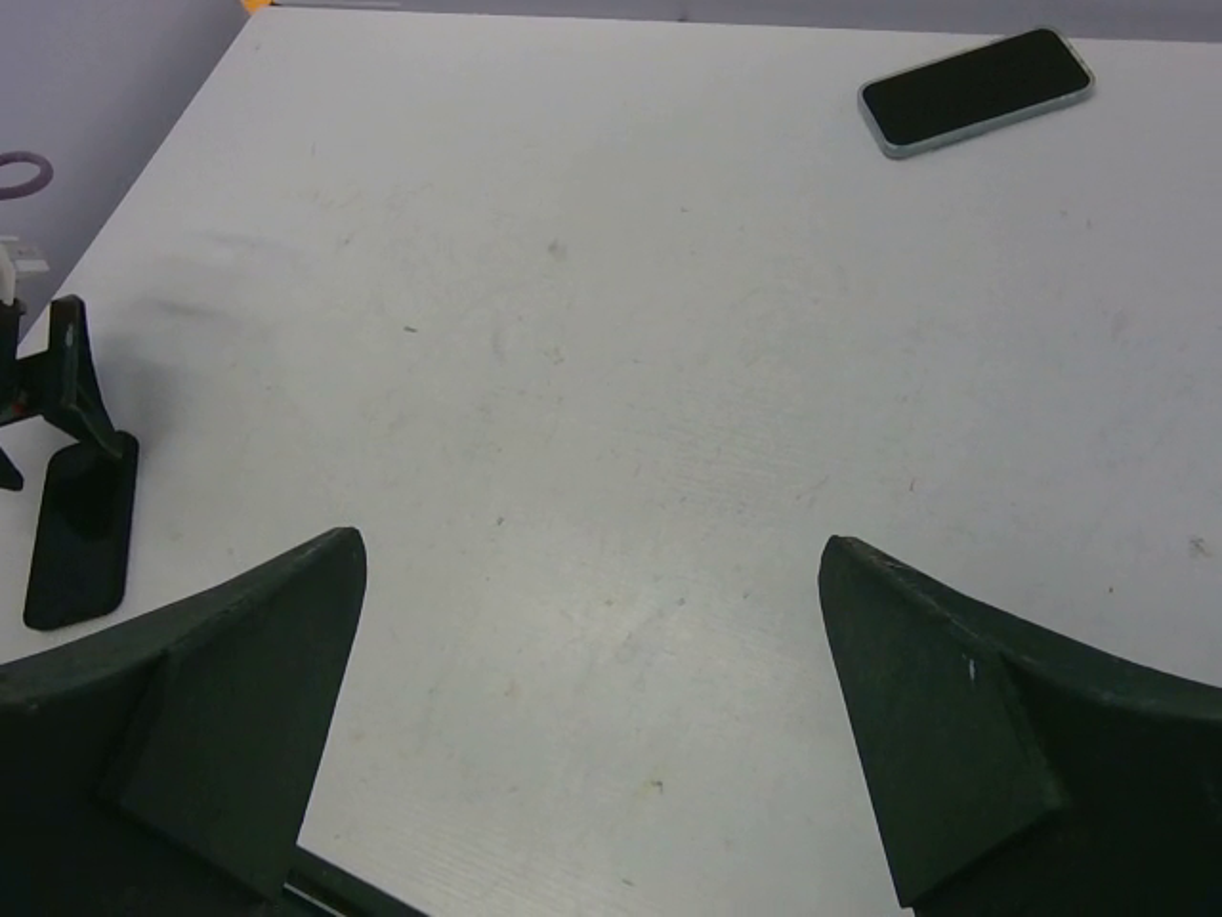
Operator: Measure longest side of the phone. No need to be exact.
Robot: Around 154 millimeters, longest side.
